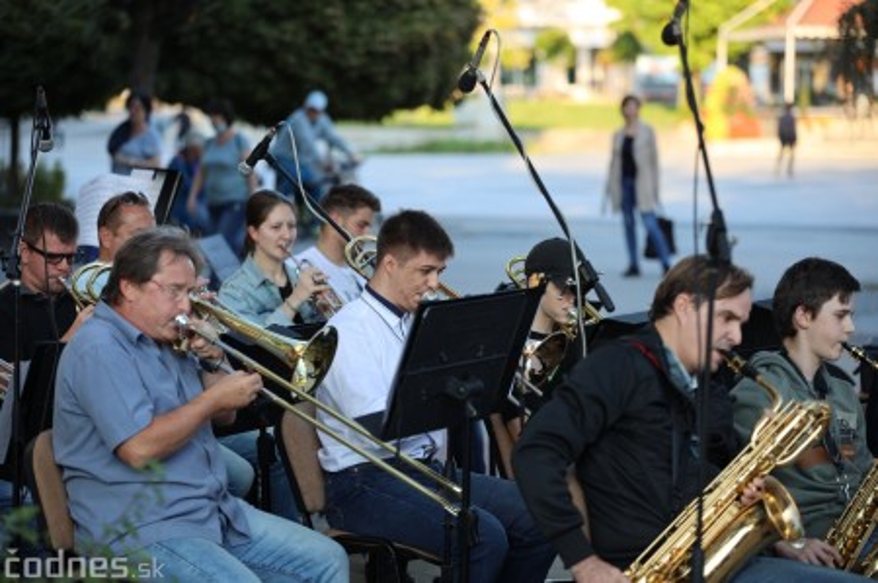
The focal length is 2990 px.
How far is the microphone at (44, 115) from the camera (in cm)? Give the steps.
Opposite edges: (40, 86), (46, 152)
True size across the line of sight: about 23.6 cm
Size in the image = sqrt((46 - 40)^2 + (152 - 86)^2) = 66 px
Depth = focal length * true size / size in the image = 2990 * 23.6 / 66 = 1069.2 cm
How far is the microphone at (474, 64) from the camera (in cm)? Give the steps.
Opposite edges: (493, 30), (462, 92)
True size across the line of sight: about 24.7 cm
Size in the image = sqrt((493 - 462)^2 + (92 - 30)^2) = 69 px
Depth = focal length * true size / size in the image = 2990 * 24.7 / 69 = 1070.3 cm
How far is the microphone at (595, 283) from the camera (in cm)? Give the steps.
Opposite edges: (580, 260), (609, 312)
True size across the line of sight: about 21.9 cm
Size in the image = sqrt((609 - 580)^2 + (312 - 260)^2) = 60 px
Depth = focal length * true size / size in the image = 2990 * 21.9 / 60 = 1091.3 cm
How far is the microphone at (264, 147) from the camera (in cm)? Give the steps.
Opposite edges: (284, 121), (240, 170)
True size across the line of sight: about 27.1 cm
Size in the image = sqrt((284 - 240)^2 + (170 - 121)^2) = 66 px
Depth = focal length * true size / size in the image = 2990 * 27.1 / 66 = 1227.7 cm
